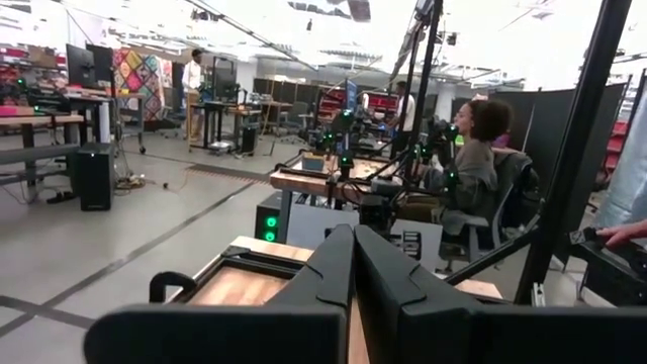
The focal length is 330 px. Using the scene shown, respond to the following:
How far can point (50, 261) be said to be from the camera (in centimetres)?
225.8

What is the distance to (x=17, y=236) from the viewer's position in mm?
2534

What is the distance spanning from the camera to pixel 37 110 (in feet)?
10.660

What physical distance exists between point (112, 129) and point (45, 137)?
752 mm

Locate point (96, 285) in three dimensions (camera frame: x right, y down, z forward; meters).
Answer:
(-1.468, 0.647, 2.073)

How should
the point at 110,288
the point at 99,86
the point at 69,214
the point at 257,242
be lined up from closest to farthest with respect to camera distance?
1. the point at 257,242
2. the point at 110,288
3. the point at 69,214
4. the point at 99,86

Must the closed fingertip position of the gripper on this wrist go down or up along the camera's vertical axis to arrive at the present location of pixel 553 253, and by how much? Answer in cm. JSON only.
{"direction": "down", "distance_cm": 12.9}

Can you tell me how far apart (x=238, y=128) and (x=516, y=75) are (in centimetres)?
466.1

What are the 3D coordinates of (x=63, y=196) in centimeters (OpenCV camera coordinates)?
(-268.7, 12.3, 331.2)

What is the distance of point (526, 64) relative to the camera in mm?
4656

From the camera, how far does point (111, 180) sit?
3288 millimetres

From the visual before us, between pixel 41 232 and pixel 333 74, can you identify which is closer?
pixel 41 232

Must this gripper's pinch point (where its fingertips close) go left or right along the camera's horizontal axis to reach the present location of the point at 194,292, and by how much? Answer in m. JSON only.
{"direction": "left", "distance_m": 0.295}

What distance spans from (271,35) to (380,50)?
1.862 meters

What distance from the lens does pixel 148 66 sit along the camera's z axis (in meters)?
5.524

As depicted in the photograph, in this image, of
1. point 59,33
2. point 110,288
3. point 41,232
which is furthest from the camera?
point 59,33

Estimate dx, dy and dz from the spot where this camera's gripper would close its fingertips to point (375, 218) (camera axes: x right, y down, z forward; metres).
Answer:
(0.086, 0.047, 0.520)

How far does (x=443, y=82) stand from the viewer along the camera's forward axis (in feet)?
16.848

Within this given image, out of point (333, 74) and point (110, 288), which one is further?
point (333, 74)

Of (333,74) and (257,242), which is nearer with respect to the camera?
(257,242)

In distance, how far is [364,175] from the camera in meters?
2.137

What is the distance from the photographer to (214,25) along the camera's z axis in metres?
5.566

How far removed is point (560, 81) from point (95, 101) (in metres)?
5.856

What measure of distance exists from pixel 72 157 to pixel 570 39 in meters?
5.834

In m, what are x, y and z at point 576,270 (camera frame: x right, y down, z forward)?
(2.410, 0.824, 3.105)

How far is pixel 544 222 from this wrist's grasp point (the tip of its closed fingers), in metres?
0.741

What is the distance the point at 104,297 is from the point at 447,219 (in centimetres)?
211.8
